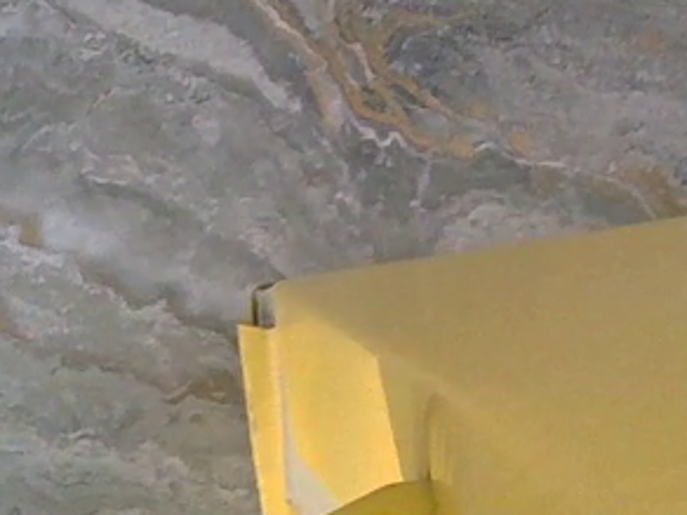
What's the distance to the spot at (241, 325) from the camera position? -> 21 centimeters
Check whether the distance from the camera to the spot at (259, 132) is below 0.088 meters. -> no
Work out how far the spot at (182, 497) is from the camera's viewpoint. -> 20 centimeters
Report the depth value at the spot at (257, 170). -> 21 centimeters
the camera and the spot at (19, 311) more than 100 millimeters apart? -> yes
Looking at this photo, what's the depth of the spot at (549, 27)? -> 23 centimeters
